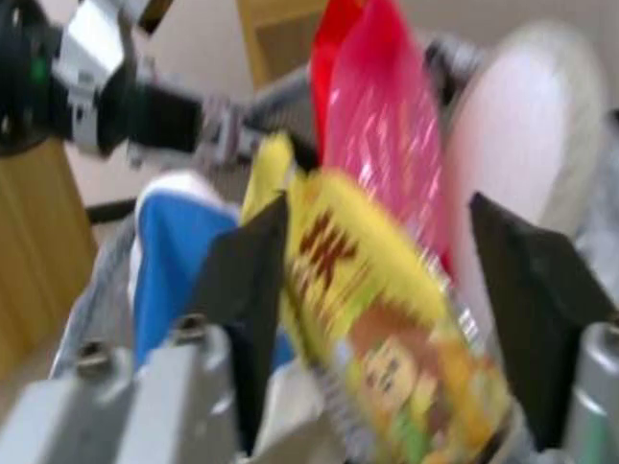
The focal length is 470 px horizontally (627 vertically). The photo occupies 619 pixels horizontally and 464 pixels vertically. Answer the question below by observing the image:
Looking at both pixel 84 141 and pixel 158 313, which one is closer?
pixel 158 313

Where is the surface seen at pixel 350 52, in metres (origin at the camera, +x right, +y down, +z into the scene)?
(0.018, -0.057, 0.195)

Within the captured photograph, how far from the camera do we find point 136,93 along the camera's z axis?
0.800 feet

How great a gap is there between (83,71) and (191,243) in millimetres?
105

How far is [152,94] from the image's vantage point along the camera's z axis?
0.802 feet

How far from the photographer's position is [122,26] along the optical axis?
24.9cm

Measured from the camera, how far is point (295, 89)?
0.262 m

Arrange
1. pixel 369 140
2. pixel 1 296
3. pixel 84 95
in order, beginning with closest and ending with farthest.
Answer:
pixel 369 140 < pixel 84 95 < pixel 1 296

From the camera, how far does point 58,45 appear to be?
0.813ft

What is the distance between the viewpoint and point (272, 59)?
1.992 feet

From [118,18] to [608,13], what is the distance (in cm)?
119.1

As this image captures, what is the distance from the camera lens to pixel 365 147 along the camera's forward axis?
185 mm

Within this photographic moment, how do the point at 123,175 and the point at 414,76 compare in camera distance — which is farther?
the point at 123,175

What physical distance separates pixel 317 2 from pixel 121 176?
94.7cm

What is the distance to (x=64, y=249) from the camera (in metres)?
1.102

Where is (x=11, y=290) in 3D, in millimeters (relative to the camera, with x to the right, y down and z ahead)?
(-584, 86, 966)

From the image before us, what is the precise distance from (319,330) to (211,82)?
1.115 metres

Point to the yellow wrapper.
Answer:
(374,320)
